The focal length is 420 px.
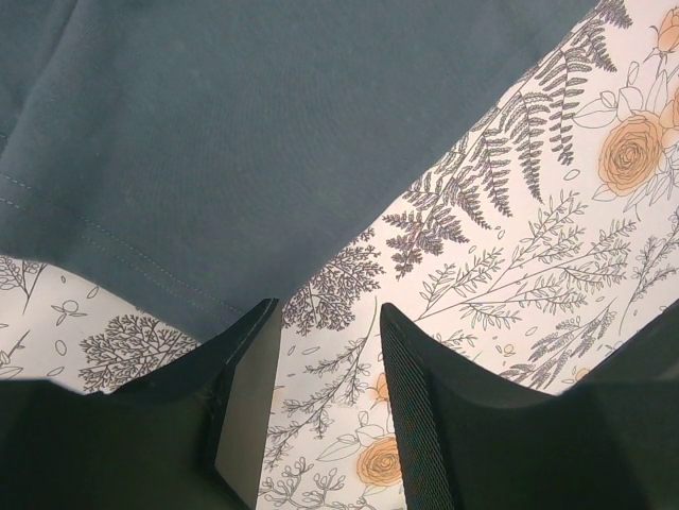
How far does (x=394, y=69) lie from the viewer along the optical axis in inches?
6.57

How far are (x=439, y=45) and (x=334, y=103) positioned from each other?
0.05m

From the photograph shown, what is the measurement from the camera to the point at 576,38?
0.597ft

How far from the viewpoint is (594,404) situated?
3.3 cm

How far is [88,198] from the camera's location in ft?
0.51

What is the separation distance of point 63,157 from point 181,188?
0.04m

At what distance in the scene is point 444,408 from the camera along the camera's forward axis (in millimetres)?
63

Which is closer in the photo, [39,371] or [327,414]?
[39,371]

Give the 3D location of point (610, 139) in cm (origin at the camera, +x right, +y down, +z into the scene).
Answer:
(14.0, -5.9, 20.5)

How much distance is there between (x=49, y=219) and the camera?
0.15 metres

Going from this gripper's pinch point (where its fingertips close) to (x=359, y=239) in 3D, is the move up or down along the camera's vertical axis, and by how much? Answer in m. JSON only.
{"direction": "up", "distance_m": 0.027}

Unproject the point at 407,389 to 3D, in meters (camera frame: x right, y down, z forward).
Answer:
(0.017, 0.029, 0.092)

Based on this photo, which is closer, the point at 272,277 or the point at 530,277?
the point at 272,277

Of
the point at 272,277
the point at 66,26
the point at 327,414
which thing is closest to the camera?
the point at 66,26

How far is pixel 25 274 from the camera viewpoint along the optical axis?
0.16 meters

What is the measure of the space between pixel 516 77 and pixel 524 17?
0.02 meters

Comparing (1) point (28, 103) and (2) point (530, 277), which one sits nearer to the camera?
(1) point (28, 103)

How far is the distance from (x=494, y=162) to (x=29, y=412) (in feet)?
0.65

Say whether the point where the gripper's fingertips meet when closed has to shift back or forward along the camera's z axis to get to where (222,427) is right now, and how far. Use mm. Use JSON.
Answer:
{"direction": "back", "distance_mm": 75}

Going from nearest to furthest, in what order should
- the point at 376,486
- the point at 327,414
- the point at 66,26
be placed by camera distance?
the point at 66,26
the point at 327,414
the point at 376,486

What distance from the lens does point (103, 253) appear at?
0.535ft

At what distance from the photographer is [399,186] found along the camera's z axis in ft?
0.61

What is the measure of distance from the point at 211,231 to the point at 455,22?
0.13 meters

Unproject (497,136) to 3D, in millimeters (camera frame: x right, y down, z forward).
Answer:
(76, -56, 189)

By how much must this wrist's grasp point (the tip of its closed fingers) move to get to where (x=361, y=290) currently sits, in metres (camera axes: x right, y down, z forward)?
(0.016, -0.003, 0.051)

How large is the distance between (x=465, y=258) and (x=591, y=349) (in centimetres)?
12.1

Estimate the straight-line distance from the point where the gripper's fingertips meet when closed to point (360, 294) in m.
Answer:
0.05
